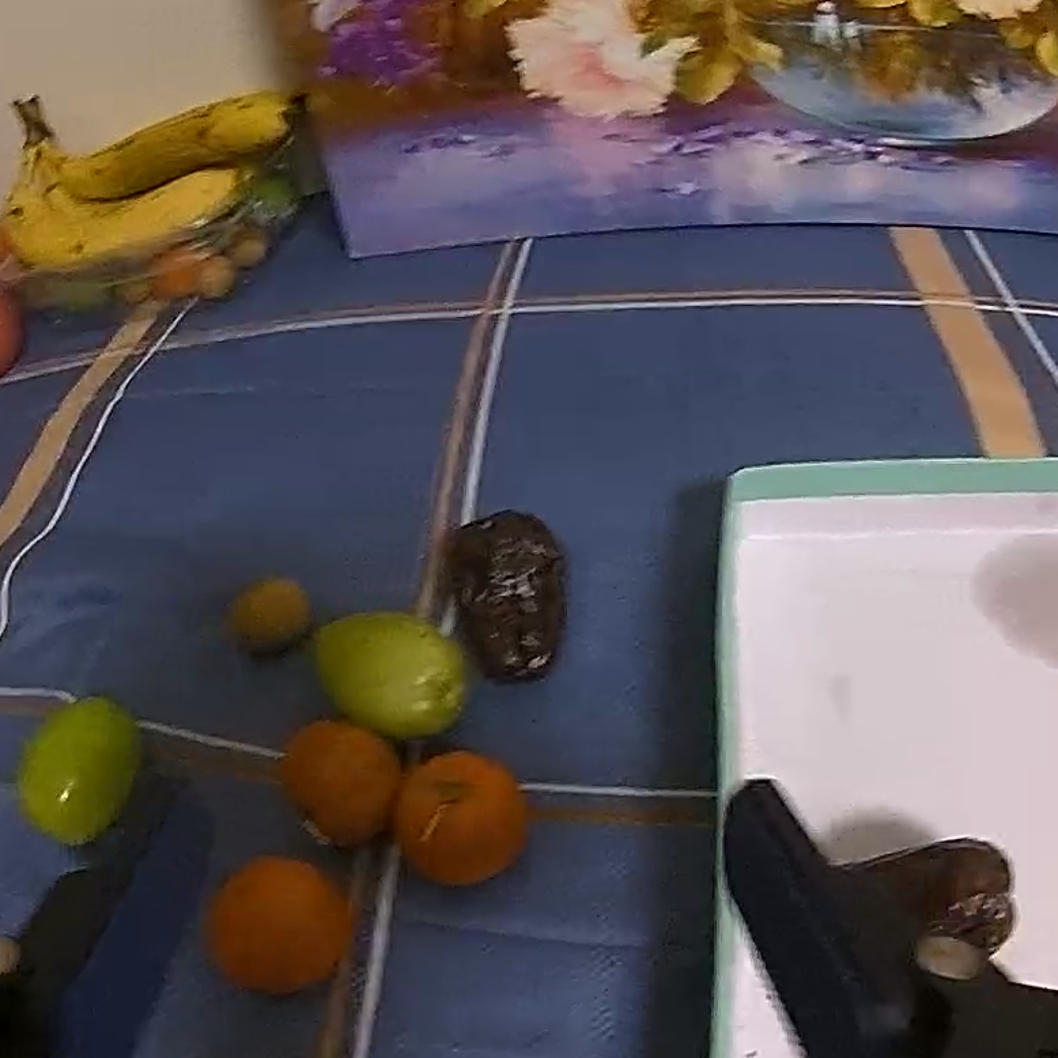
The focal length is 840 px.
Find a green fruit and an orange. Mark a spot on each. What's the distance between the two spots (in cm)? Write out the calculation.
Green fruit: pixel (389, 671), depth ≈ 23.2 cm
Orange: pixel (457, 817), depth ≈ 20.4 cm
Difference across the image ≈ 3.9 cm
Depth difference = 23.2 - 20.4 = 2.8 cm
Straight-line distance = √(difference across the image² + depth difference²) = √(3.9² + 2.8²) = 4.8 cm
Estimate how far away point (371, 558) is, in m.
0.30
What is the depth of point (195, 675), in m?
0.28
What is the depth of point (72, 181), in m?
0.45
